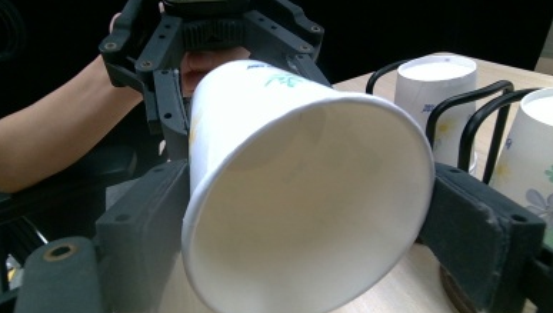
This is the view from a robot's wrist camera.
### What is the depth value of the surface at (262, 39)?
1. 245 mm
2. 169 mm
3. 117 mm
2.

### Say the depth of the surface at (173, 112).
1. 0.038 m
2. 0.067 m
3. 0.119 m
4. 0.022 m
3.

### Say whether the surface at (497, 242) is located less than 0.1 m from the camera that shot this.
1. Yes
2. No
1.

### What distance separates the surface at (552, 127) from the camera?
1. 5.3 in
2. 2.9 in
1.

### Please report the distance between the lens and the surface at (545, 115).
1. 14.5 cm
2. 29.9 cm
1.

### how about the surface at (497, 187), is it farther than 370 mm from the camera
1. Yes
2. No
2.

